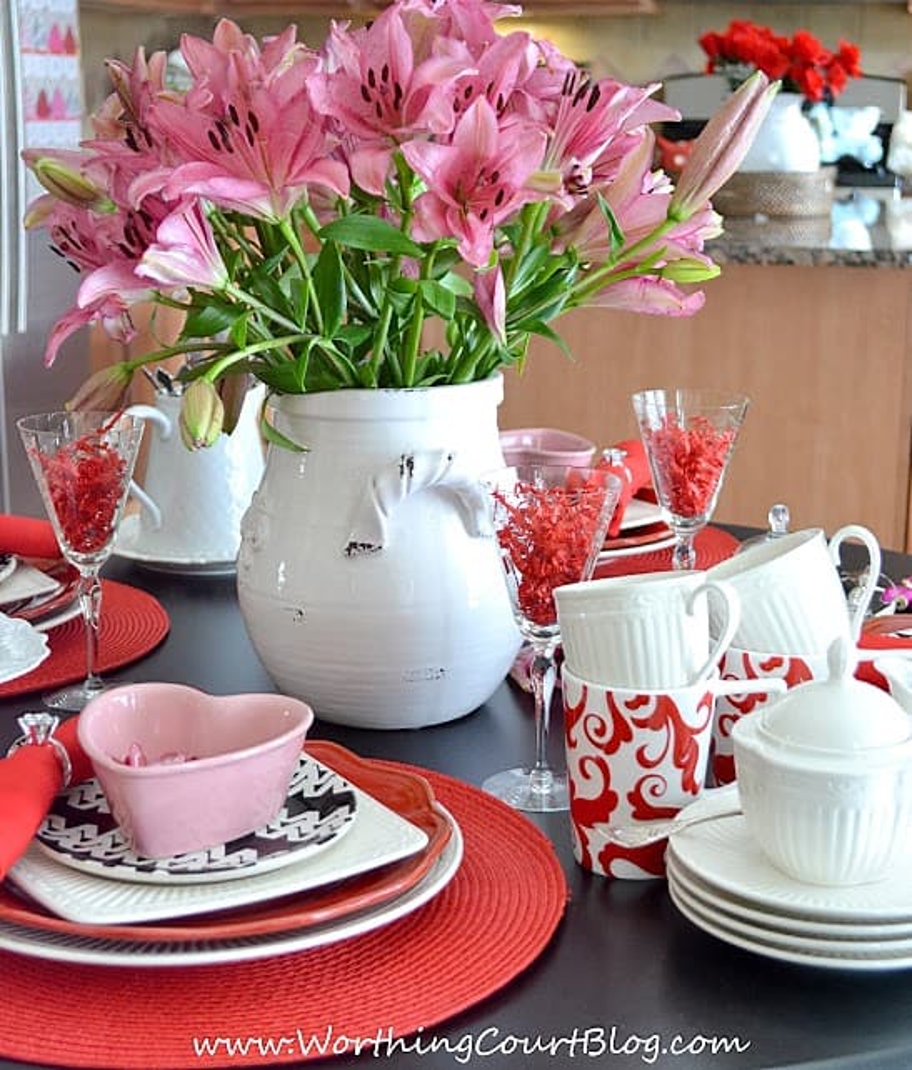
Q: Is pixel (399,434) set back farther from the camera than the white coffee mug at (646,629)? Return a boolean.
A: true
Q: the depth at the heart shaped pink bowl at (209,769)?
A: 135 cm
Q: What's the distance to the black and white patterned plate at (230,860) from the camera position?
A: 135 cm
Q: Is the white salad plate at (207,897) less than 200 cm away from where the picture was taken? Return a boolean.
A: true
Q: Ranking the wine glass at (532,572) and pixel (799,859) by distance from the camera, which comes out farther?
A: the wine glass at (532,572)
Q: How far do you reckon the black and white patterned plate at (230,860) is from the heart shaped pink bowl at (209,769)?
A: 5 cm
